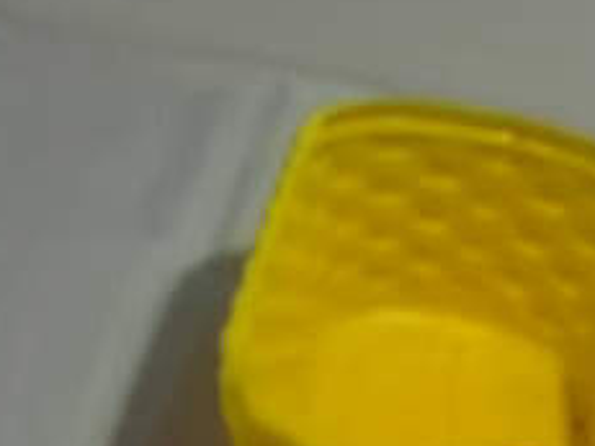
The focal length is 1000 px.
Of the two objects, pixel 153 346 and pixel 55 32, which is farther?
pixel 55 32

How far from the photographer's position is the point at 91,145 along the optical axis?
589 mm

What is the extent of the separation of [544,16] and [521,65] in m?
0.039

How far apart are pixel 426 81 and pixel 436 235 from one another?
0.240 m

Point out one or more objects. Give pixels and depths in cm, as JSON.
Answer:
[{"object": "basket", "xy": [446, 235], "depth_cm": 47.9}]

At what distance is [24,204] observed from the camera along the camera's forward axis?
20.97 inches

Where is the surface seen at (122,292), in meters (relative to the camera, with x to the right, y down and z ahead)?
(-0.086, 0.033, 0.486)

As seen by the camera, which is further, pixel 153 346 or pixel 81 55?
pixel 81 55

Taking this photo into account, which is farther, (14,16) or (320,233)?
(14,16)

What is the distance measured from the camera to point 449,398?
0.455 metres

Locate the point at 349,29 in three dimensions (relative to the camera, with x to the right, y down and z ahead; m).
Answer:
(0.034, -0.134, 0.686)

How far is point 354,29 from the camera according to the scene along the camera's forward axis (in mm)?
685

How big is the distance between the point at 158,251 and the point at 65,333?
3.16 inches

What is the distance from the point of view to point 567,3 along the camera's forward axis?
65.1 centimetres

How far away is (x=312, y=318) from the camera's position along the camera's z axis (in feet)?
1.534

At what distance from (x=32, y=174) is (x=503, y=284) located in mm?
271

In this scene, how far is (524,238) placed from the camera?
0.475 m

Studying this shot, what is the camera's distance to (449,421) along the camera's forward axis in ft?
1.449
